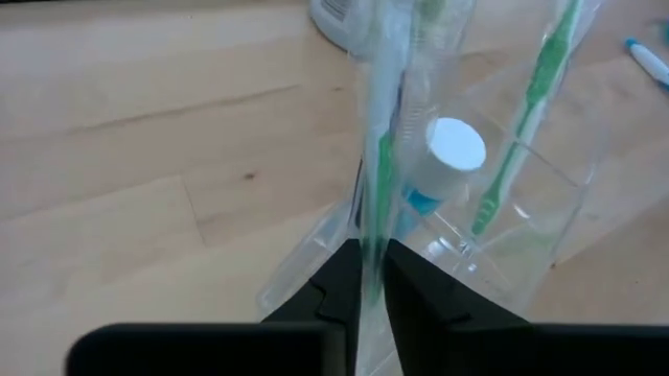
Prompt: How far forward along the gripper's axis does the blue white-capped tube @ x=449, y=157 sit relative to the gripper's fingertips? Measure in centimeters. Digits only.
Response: 1.2

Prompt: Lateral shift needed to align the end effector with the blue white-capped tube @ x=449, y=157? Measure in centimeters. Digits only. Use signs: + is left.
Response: -2.7

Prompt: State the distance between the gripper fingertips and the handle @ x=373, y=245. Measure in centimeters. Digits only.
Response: 1.0

